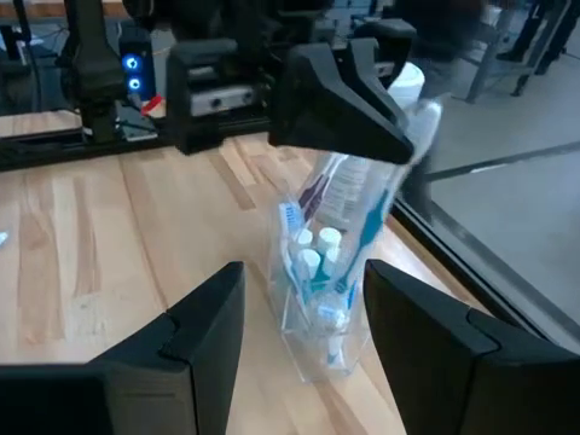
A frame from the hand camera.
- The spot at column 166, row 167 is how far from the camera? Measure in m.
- around 0.626 meters
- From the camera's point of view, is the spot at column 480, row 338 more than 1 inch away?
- yes
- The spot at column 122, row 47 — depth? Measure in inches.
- around 80.8 inches
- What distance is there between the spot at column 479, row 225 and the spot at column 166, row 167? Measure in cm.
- around 182.4 centimeters
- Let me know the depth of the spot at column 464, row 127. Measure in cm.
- around 288.1 centimeters
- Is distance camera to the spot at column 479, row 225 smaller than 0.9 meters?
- no
